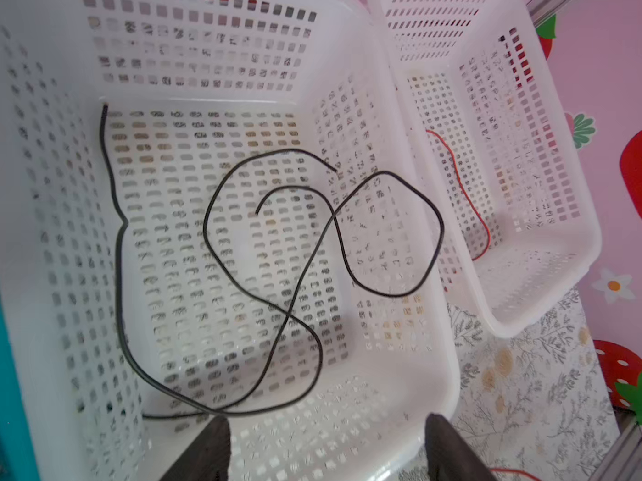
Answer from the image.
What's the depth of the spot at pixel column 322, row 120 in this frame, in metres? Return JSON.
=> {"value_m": 0.316}
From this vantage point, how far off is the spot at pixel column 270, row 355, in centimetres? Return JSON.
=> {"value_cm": 27.5}
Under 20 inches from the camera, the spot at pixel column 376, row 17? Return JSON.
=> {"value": true}
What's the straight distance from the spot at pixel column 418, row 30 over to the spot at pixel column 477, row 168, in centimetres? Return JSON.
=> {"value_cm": 19.7}
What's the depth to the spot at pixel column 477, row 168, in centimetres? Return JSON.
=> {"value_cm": 45.8}
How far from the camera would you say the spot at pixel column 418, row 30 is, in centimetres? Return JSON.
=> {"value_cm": 38.1}
